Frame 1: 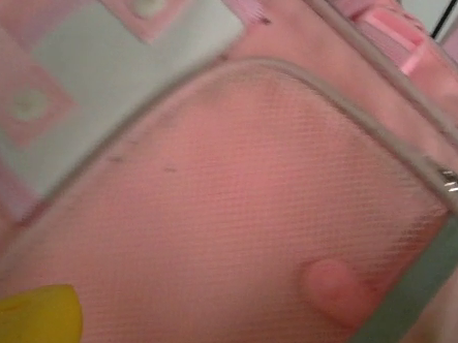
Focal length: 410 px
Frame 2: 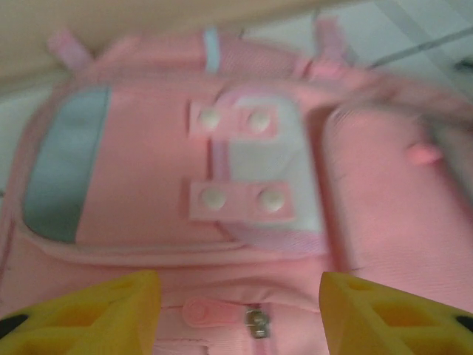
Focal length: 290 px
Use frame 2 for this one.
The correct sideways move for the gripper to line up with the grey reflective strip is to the left.
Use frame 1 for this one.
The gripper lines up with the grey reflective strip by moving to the right.
